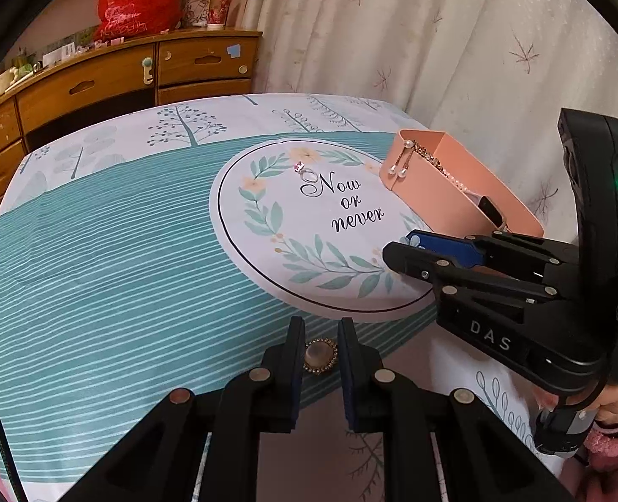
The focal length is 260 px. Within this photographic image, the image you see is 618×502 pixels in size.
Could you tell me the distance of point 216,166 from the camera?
200mm

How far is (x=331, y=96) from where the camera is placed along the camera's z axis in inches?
15.57

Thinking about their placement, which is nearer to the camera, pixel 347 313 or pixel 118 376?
pixel 118 376

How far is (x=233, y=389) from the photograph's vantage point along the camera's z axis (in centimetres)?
6.5

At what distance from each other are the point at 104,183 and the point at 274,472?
0.232 m

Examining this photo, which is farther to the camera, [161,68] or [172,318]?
[161,68]

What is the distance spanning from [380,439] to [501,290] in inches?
3.61

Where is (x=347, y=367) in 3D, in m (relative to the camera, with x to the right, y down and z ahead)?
(0.013, 0.039, 0.080)

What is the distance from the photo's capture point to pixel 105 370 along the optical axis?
88 millimetres

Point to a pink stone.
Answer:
(304,171)

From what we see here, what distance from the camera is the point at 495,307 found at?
0.085 m

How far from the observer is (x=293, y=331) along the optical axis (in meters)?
0.100

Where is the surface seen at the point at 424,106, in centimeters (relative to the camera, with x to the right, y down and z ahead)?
(24.3, -31.2, 45.3)

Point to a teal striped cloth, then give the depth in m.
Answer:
(107, 270), 0.121 m

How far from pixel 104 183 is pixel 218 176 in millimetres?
104

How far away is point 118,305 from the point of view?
111 mm

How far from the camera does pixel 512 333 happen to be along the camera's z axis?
0.070 meters

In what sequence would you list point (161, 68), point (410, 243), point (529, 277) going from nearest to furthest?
point (529, 277) → point (410, 243) → point (161, 68)

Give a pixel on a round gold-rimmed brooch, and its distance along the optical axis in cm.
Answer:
(320, 355), 11.9 cm

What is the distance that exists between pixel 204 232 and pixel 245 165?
0.267 ft
